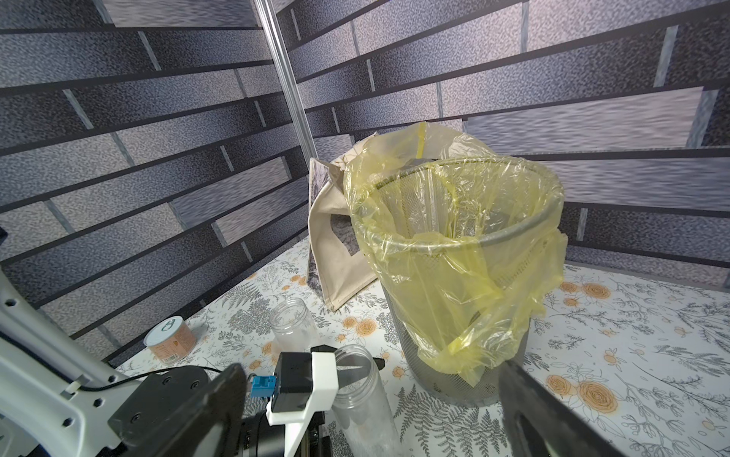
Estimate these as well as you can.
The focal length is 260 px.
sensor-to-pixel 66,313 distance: 55.3 cm
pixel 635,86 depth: 41.0 cm
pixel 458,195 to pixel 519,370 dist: 34.2 cm
